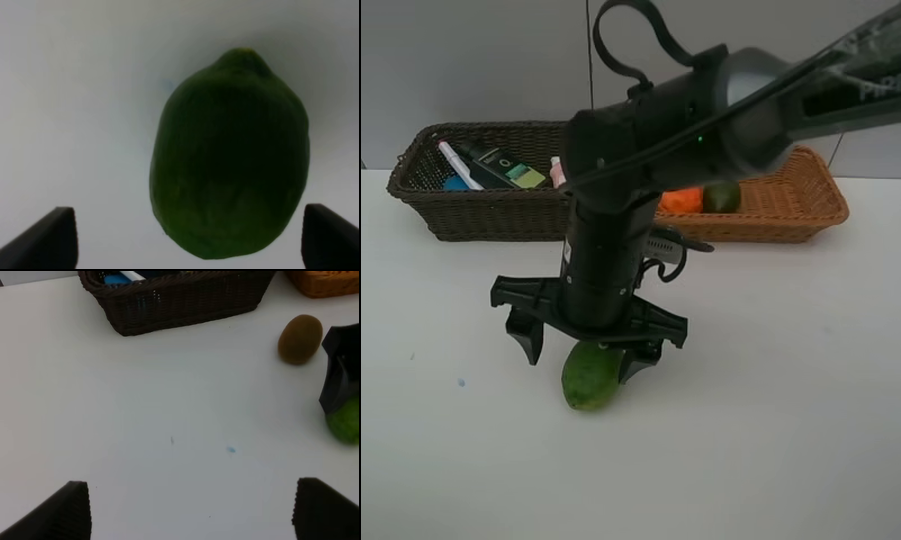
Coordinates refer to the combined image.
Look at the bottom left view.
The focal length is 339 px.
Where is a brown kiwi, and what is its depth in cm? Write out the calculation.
Location: (300, 338)
Endpoints: (288, 363), (312, 316)
Span in the image = √((312 - 288)² + (363 - 316)²) = 53 px
Actual span ≈ 7.2 cm
Distance from the camera = focal length × actual span / span in the image = 339 × 7.2 / 53 = 46.1 cm
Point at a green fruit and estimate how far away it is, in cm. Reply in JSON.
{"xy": [345, 426], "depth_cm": 38.2}
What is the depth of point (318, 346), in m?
0.481
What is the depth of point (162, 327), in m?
0.523
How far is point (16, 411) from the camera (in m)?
0.434
